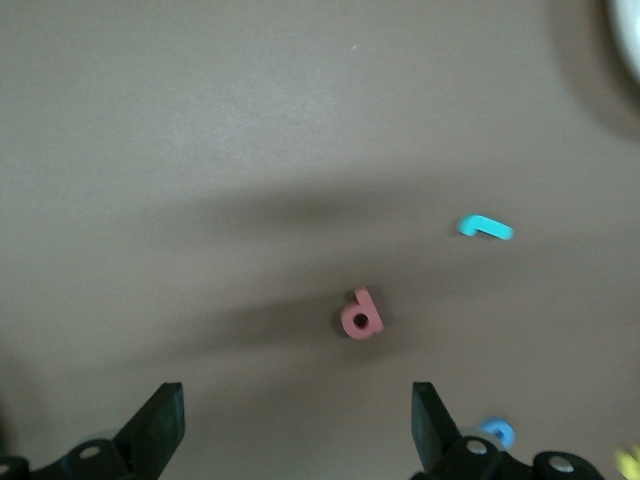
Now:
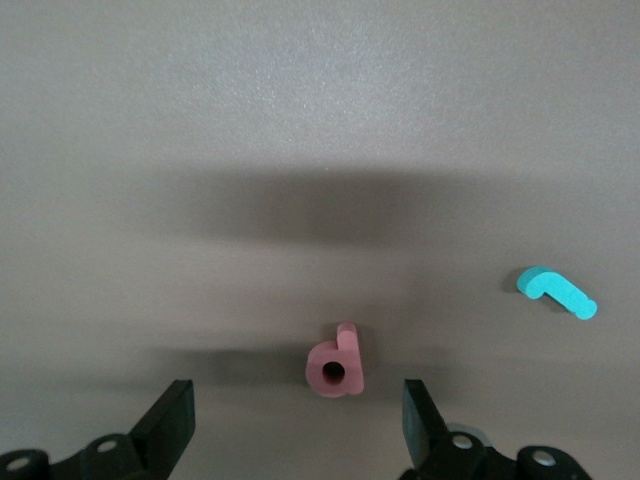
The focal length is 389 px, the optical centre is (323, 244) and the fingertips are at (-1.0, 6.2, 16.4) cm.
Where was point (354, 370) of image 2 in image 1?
[374, 316]
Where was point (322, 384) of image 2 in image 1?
[355, 330]
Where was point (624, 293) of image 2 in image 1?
[525, 216]
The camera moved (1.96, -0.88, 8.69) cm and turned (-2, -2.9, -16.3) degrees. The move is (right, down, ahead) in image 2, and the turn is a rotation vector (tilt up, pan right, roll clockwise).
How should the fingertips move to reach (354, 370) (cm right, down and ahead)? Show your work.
Same point in image 1: (374, 316)
Lens distortion: small
With the camera's turn undone = (374, 316) rotated by (2, 2.9, 16.3) degrees = (373, 317)
Shift in y = 317 - 370 = -53 px
Pixels from centre = 317 - 244 = 73 px
Depth = (focal length × move down - pixels from centre × move ahead) / shift = (389 × (-0.88) - 73 × 8.69) / (-53) = (-342.32 - 634.37) / (-53) = -976.69 / (-53) = 18.4 cm
Right of the camera = (x - centre x) × depth / focal length = (354 - 323) × 18.4 / 389 = 1.5 cm
Down from the camera = (y - centre y) × depth / focal length = (370 - 244) × 18.4 / 389 = 6.0 cm
Offset = (right, down, depth) - fingertips = (1.5, 6.0, 18.4) - (-1.0, 6.2, 16.4) = (2.5, -0.2, 2.0) cm
Between the fingers? no
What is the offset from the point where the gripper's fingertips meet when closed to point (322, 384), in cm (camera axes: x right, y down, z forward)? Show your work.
Same point in image 1: (355, 330)
Lens distortion: small
With the camera's turn undone = (355, 330) rotated by (2, 2.9, 16.3) degrees = (351, 325)
Shift in y = 325 - 384 = -59 px
Pixels from centre = 325 - 244 = 81 px
Depth = (focal length × move down - pixels from centre × move ahead) / shift = (389 × (-0.88) - 81 × 8.69) / (-59) = (-342.32 - 703.89) / (-59) = -1046.21 / (-59) = 17.7 cm
Right of the camera = (x - centre x) × depth / focal length = (322 - 323) × 17.7 / 389 = 0.0 cm
Down from the camera = (y - centre y) × depth / focal length = (384 - 244) × 17.7 / 389 = 6.4 cm
Offset = (right, down, depth) - fingertips = (0.0, 6.4, 17.7) - (-1.0, 6.2, 16.4) = (1.0, 0.2, 1.3) cm
Between the fingers? maybe
